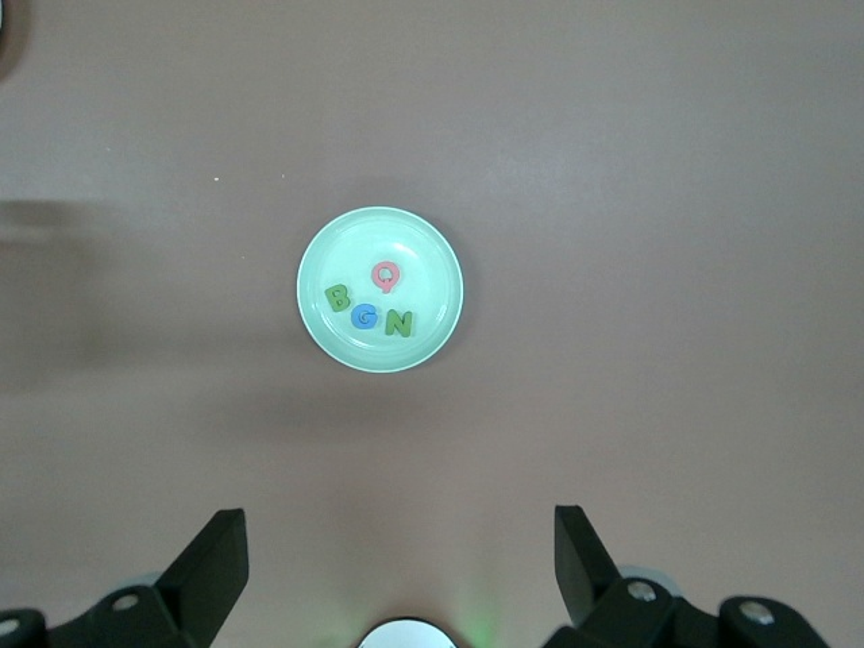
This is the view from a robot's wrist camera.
Set the gripper width for the green plate at pixel (380, 277): how wide is it? Round it. Tell me briefly. About 20cm.
What's the depth to the small green letter at pixel (397, 323)? Round it. Tell me briefly. Estimated at 65cm.
Estimate the true distance between the small green letter at pixel (397, 323) and the green plate at pixel (380, 277). Round it. Tell me briefly. 6cm
What's the distance from my viewpoint to the green plate at pixel (380, 277)? Round it. Answer in a sentence. The green plate at pixel (380, 277) sits about 64cm away.
